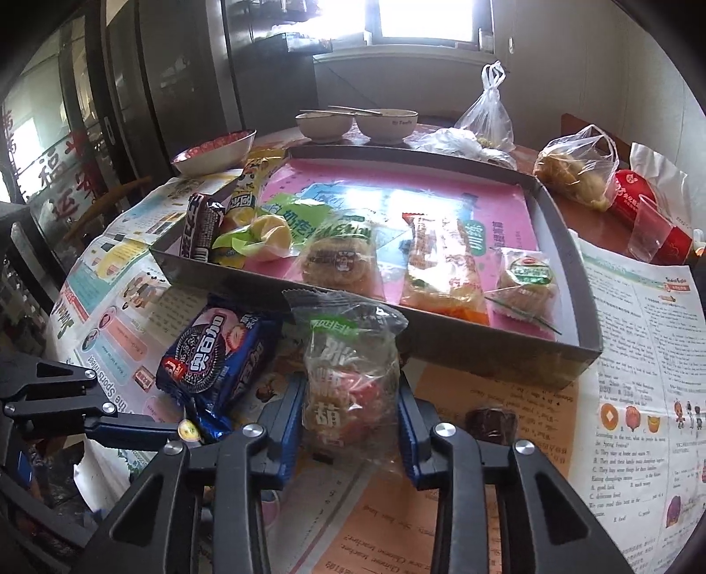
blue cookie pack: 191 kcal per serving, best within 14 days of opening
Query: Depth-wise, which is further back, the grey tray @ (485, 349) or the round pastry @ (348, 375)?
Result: The grey tray
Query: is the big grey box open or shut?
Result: open
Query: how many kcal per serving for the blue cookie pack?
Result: 191 kcal
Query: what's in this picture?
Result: A gripper is around a clear-wrapped snack in front of a shallow grey box of packaged snacks, on a table covered with printed paper.
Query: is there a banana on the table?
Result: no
